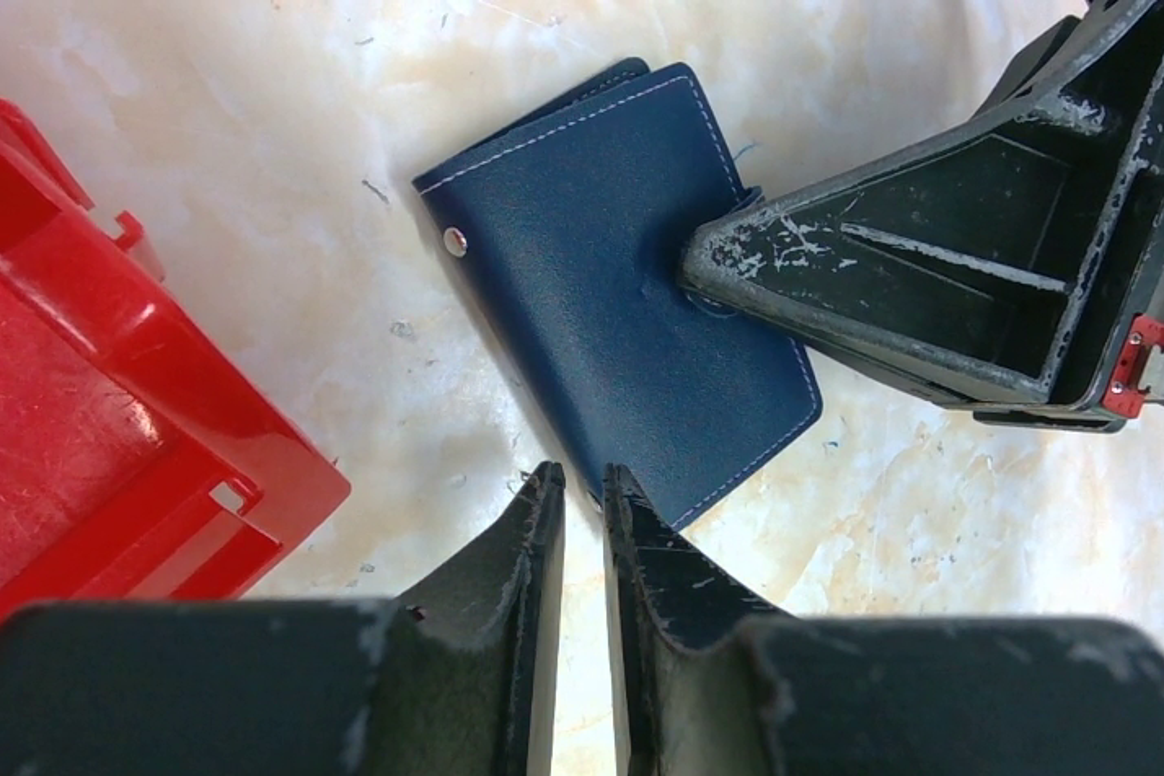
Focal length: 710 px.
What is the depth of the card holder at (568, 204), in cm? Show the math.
Actual span: about 10.5 cm
Edges: (539, 109), (747, 475)
Apparent span = sqrt((747 - 539)^2 + (475 - 109)^2) = 421 px
Depth = focal length * actual span / apparent span = 710 * 10.5 / 421 = 17.7 cm
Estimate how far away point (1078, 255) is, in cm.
14.5
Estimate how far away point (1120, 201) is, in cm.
14.2
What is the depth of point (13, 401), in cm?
12.9
